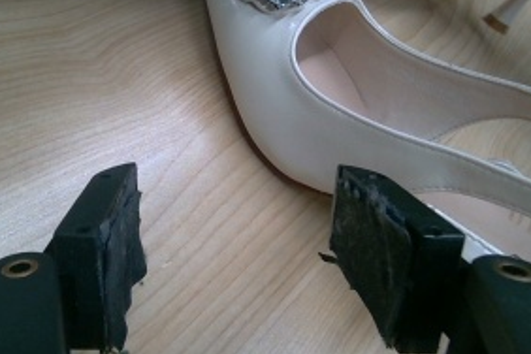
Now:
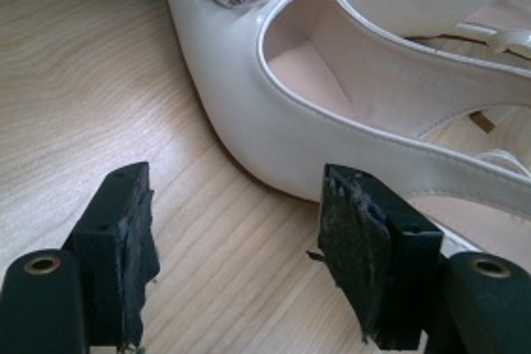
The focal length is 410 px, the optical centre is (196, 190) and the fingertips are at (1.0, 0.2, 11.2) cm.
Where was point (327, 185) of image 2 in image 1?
[340, 186]
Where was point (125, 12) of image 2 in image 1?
[165, 9]
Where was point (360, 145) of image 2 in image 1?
[380, 145]
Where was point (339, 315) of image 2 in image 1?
[344, 304]
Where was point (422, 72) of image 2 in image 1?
[436, 83]
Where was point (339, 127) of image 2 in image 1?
[363, 127]
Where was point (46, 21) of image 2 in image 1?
[94, 13]
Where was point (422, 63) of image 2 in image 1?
[436, 75]
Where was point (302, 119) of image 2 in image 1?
[328, 118]
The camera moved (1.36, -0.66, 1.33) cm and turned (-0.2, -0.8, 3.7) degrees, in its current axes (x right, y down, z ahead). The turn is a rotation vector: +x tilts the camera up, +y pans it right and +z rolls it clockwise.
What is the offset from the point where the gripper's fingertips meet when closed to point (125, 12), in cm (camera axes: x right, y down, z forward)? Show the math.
Match in image 1: (165, 9)
Lens distortion: small
Corrected for the turn = (165, 9) rotated by (0.2, 0.8, -3.7) degrees = (159, 10)
Parallax in x = 159 - 125 = 34 px
Pixels from centre = 159 - 196 = -37 px
Depth = (focal length * move right - pixels from centre * move ahead) / parallax = (410 * 1.36 - (-37) * 1.33) / 34 = (557.6 - (-49.21)) / 34 = 606.81 / 34 = 17.8 cm
Right of the camera = (x - centre x) * depth / focal length = (125 - 196) * 17.8 / 410 = -3.1 cm
Down from the camera = (y - centre y) * depth / focal length = (12 - 190) * 17.8 / 410 = -7.7 cm
From the fingertips = (right, down, depth) - fingertips = (-3.1, -7.7, 17.8) - (1.0, 0.2, 11.2) = (-4.1, -7.9, 6.6) cm
Between the fingers? no
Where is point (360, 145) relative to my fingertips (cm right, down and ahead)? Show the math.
Match in image 1: (380, 145)
Lens distortion: small
Corrected for the turn = (380, 145) rotated by (0.2, 0.8, -3.7) degrees = (384, 131)
Parallax in x = 384 - 360 = 24 px
Pixels from centre = 384 - 196 = 188 px
Depth = (focal length * move right - pixels from centre * move ahead) / parallax = (410 * 1.36 - 188 * 1.33) / 24 = (557.6 - 250.04) / 24 = 307.56 / 24 = 12.8 cm
Right of the camera = (x - centre x) * depth / focal length = (360 - 196) * 12.8 / 410 = 5.1 cm
Down from the camera = (y - centre y) * depth / focal length = (145 - 190) * 12.8 / 410 = -1.4 cm
From the fingertips = (right, down, depth) - fingertips = (5.1, -1.4, 12.8) - (1.0, 0.2, 11.2) = (4.1, -1.6, 1.6) cm
Between the fingers? no
